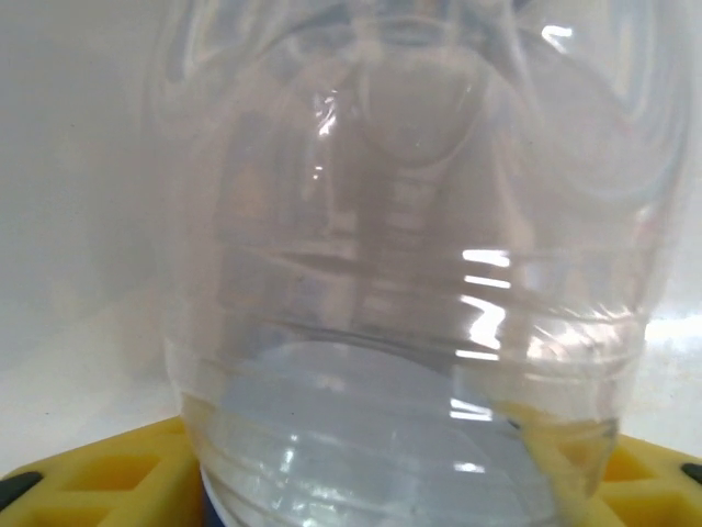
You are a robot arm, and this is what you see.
pixel (2, 300) range from camera: 4.1 in
depth at pixel (74, 452): 2.7 in
pixel (102, 233) observed depth: 3.8 in
